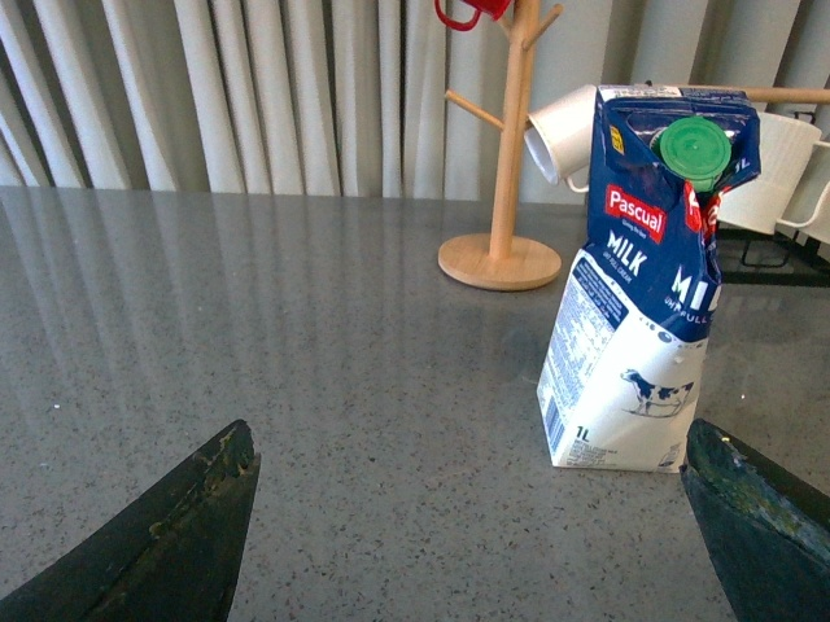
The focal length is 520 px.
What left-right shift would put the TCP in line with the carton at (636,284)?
Just about 0.097 metres right.
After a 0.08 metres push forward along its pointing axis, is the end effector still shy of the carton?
Yep
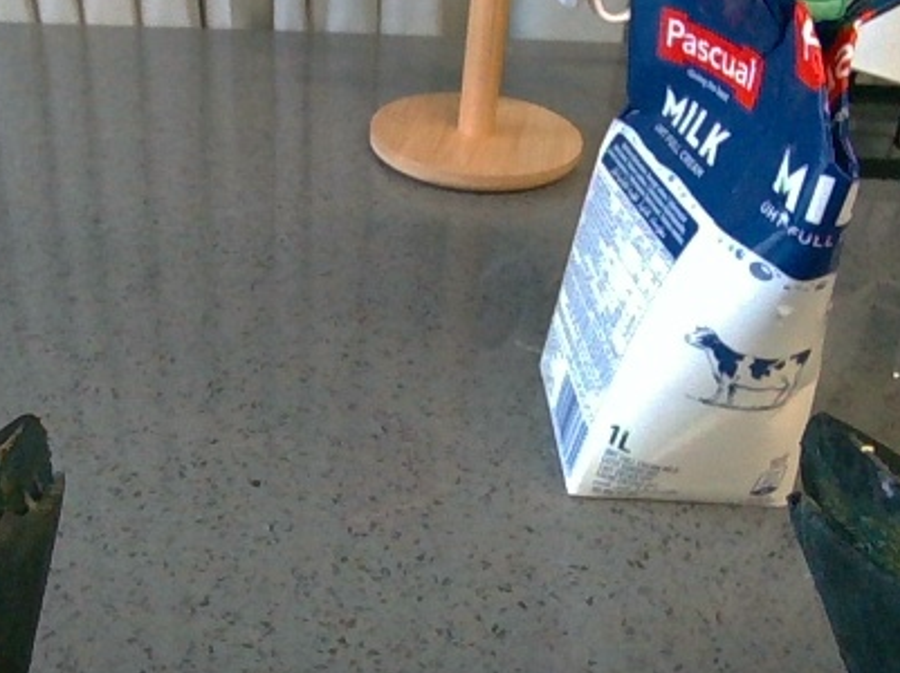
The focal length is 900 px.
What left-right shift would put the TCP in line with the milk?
Just about 0.099 metres right.
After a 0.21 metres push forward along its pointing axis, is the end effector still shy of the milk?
Nope
